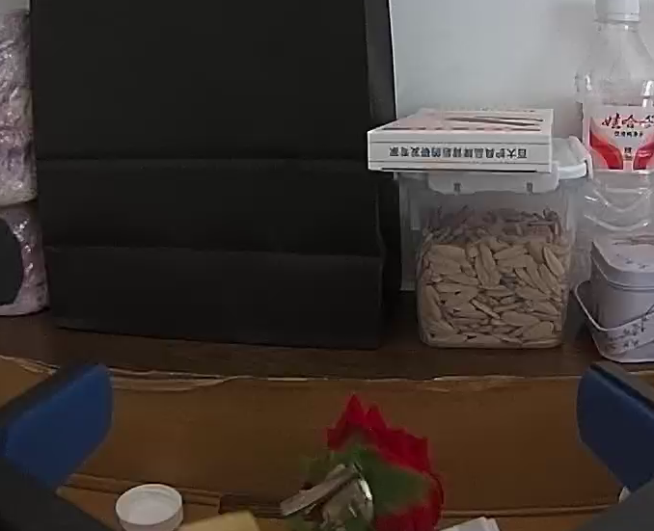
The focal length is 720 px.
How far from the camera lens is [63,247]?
51.3cm

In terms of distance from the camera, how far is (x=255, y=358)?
1.565 ft

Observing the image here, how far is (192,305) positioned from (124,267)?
0.188 feet

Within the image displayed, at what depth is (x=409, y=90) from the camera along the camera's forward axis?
0.532 meters

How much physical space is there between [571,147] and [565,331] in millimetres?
122

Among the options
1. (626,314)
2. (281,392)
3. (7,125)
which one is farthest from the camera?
(7,125)

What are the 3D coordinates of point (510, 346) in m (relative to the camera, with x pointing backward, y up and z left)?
(-0.457, -0.054, -0.119)

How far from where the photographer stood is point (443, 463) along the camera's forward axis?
0.958ft

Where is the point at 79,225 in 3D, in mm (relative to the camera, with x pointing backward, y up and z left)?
(-505, 27, 181)

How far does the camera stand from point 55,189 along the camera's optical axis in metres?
0.501

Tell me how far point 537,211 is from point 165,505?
0.277 metres

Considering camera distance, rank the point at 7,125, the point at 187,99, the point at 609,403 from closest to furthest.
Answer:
the point at 609,403
the point at 187,99
the point at 7,125

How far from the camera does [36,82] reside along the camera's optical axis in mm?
481

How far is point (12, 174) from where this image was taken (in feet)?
1.662

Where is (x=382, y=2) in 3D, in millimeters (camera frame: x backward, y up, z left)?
(-443, 170, -36)

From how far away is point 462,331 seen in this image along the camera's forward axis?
45.8cm

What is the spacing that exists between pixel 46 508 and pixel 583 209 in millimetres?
469

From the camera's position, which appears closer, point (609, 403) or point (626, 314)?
point (609, 403)

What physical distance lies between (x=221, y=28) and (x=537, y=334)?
283mm

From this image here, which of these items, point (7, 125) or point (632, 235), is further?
point (7, 125)

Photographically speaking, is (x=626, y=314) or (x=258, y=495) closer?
(x=258, y=495)

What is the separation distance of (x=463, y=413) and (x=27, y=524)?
0.236 m

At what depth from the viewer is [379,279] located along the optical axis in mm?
459
